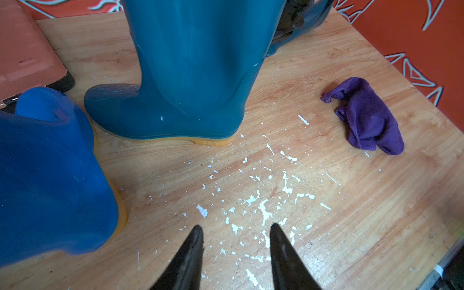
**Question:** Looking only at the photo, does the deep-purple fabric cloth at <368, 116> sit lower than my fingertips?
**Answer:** Nope.

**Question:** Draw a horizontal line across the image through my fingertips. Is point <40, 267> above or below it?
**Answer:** Below.

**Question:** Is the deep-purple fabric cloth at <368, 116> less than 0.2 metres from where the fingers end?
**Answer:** Nope.

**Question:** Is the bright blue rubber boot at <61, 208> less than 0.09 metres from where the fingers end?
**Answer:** Nope.

